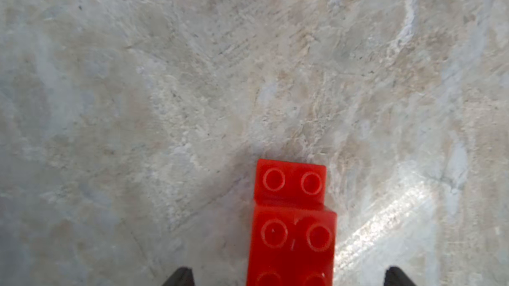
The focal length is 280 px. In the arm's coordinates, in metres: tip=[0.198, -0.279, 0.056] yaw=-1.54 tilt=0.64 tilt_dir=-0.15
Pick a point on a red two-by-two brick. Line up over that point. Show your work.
Red two-by-two brick: pixel (291, 257)
Going straight down, the gripper lands at: (287, 270)
Offset right in the picture ~ 0.002 m
Offset up in the picture ~ 0.004 m
Picture right, in the arm's axes = (cos(yaw), sin(yaw)) = (cos(-1.54), sin(-1.54)) = (0.031, -1.000)
Picture up, in the arm's axes = (-sin(yaw), cos(yaw)) = (1.000, 0.031)
Move = offset right * picture right + offset up * picture up = 0.002 * (0.031, -1.000) + 0.004 * (1.000, 0.031) = (0.004, -0.002) m
Target = tip + move = (0.198, -0.279) + (0.004, -0.002) = (0.202, -0.281) m
Length of the move = sqrt(0.004**2 + (-0.002)**2) = 0.004 m
Lined up to begin with (within 0.02 m)? 0.004 < 0.02, so yes
